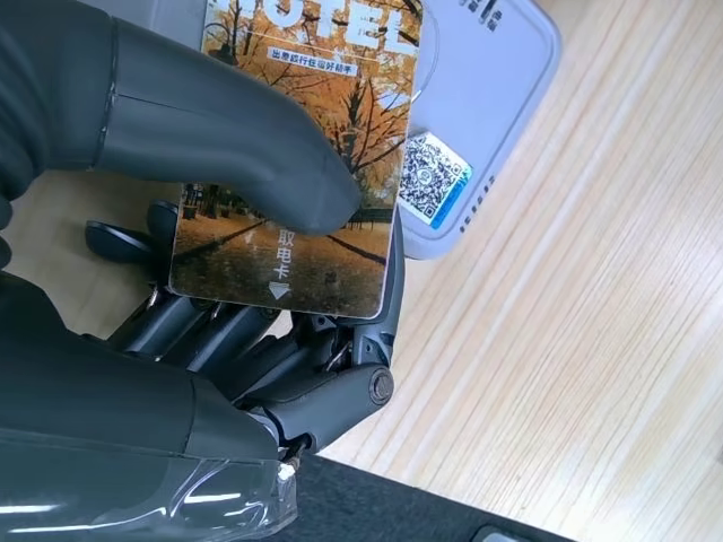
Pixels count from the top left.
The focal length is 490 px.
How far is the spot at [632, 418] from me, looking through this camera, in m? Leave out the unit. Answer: 0.271
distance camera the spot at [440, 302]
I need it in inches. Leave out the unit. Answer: 8.3
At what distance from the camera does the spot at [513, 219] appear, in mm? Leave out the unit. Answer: 216
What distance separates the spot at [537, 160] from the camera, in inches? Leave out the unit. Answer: 8.4
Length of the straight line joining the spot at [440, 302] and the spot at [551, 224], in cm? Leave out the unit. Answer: 6.5
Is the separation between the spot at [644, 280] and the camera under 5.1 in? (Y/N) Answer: N.
